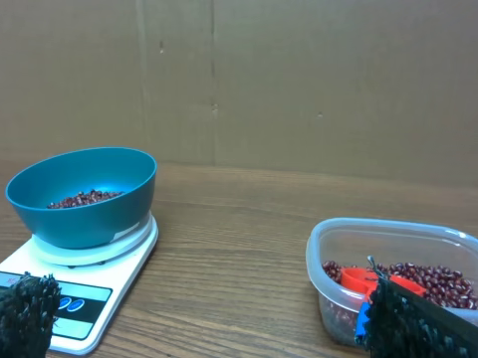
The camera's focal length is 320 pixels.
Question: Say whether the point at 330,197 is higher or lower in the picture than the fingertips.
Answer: Higher.

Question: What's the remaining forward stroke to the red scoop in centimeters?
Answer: 14.5 centimetres.

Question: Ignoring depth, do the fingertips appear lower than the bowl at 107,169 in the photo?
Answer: Yes.

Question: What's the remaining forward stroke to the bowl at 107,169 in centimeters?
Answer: 34.7 centimetres.

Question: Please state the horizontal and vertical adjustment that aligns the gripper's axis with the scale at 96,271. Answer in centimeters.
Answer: Left 12.9 centimetres and down 16.2 centimetres.

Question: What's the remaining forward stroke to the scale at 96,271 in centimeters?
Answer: 19.6 centimetres.

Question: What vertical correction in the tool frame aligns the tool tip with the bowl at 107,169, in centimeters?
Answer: Down 10.8 centimetres.

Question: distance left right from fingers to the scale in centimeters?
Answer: Left 12.9 centimetres.

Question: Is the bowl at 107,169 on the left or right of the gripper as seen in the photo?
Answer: Left.

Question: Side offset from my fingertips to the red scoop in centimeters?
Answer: Right 12.3 centimetres.

